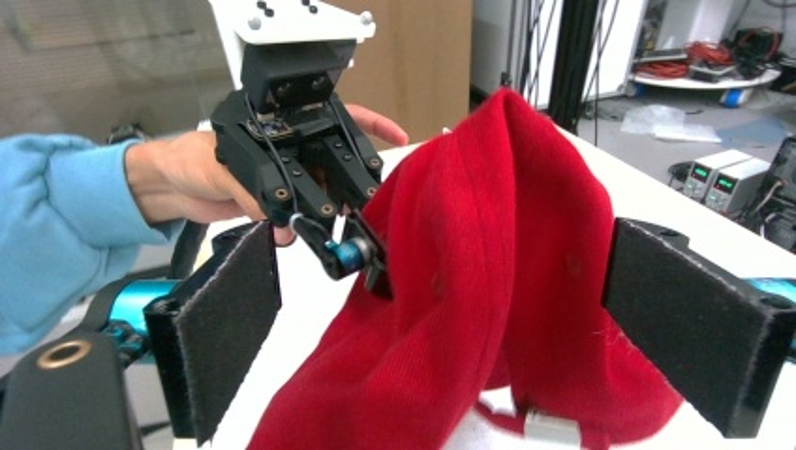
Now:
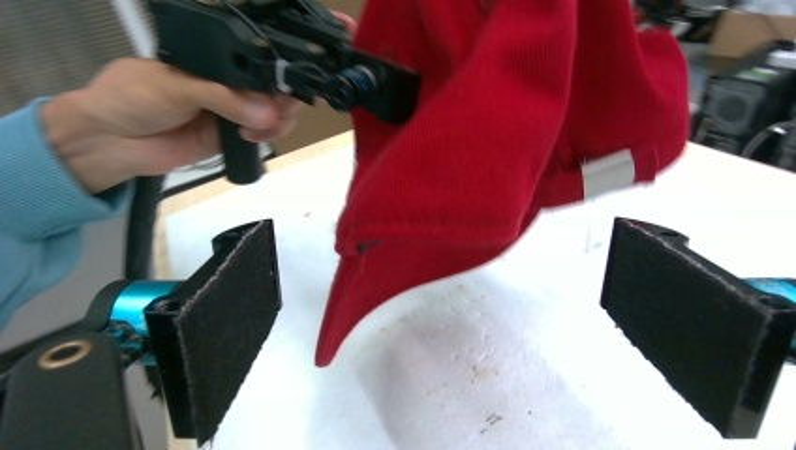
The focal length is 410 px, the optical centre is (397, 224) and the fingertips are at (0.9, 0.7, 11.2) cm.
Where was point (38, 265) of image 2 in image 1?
[103, 267]
